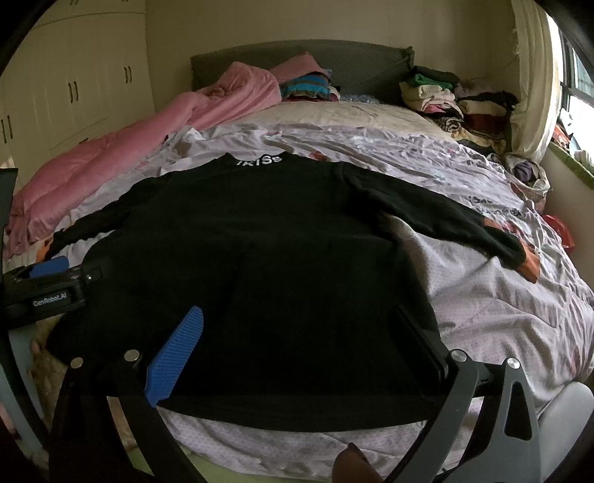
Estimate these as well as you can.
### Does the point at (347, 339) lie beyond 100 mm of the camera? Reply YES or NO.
YES

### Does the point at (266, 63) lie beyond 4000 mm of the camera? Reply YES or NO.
NO

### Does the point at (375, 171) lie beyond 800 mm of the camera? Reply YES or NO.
NO

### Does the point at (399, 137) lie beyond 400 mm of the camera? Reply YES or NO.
YES

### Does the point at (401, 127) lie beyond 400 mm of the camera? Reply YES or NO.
YES

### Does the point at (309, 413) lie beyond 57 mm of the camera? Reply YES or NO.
YES

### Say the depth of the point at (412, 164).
483 mm

